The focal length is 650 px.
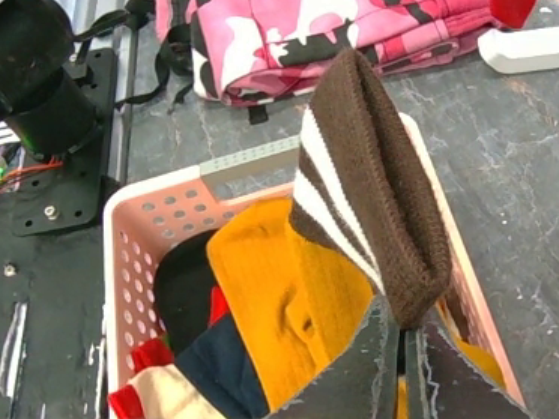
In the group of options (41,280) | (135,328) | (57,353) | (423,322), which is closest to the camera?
(423,322)

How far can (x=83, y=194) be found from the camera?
21.98 inches

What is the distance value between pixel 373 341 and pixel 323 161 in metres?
0.055

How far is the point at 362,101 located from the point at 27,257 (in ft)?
1.519

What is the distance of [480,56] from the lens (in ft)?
1.798

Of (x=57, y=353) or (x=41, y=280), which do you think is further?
(x=41, y=280)

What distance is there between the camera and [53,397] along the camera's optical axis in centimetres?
47.8

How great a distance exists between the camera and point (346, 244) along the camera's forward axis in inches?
5.91

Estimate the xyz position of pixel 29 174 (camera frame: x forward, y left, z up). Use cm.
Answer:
(58.3, 19.9, 2.7)

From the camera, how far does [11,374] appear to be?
0.495 meters

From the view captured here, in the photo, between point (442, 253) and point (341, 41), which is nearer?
point (442, 253)

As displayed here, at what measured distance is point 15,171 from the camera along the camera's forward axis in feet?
1.932

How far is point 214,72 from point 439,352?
0.503 m

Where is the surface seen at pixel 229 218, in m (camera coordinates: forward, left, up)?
(0.476, 0.033, -0.007)

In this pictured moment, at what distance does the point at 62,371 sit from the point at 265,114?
0.834ft

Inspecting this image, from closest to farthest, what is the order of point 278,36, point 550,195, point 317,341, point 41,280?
point 317,341
point 550,195
point 41,280
point 278,36

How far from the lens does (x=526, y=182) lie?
0.468 metres

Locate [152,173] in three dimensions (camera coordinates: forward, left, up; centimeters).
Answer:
(57.0, 10.1, 2.9)

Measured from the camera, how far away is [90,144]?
1.921 feet

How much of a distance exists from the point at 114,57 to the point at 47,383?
12.28 inches

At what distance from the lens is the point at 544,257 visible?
1.416ft

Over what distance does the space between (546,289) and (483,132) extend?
0.145 metres

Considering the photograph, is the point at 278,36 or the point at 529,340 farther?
the point at 278,36
